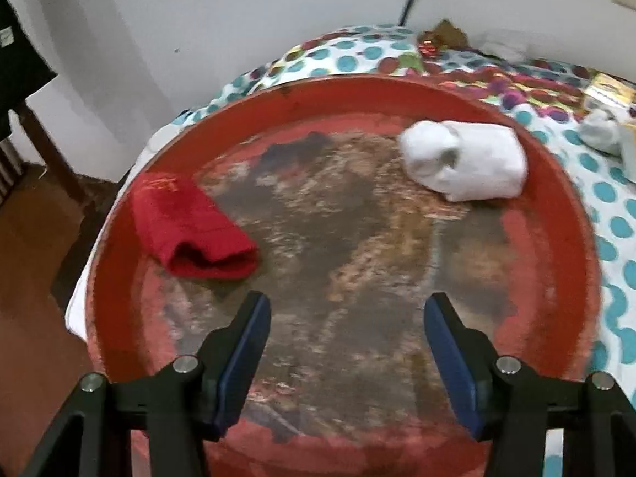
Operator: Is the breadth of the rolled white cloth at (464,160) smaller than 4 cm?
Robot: No.
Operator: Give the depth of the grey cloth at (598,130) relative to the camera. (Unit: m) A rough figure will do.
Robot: 0.25 m.
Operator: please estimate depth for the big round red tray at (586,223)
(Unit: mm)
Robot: I'd estimate 168 mm.
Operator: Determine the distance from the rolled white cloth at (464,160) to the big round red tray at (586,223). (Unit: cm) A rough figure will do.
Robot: Estimated: 9 cm.
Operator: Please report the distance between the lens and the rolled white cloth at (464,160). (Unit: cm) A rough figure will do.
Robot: About 21 cm.
